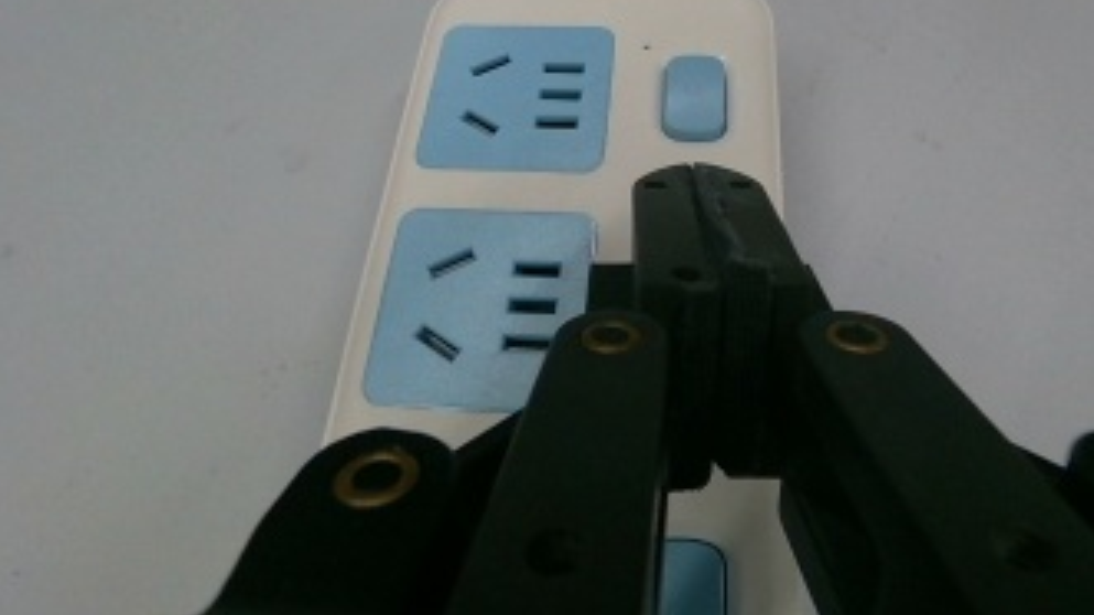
The blue switch at [695, 81]: how wide? Answer in cm.
=> About 1.2 centimetres
Depth reading at the blue switch at [695, 81]? Answer in cm.
=> About 13.5 centimetres
Please report the distance between the lens and the power strip. Answer in cm.
=> About 13.8 centimetres
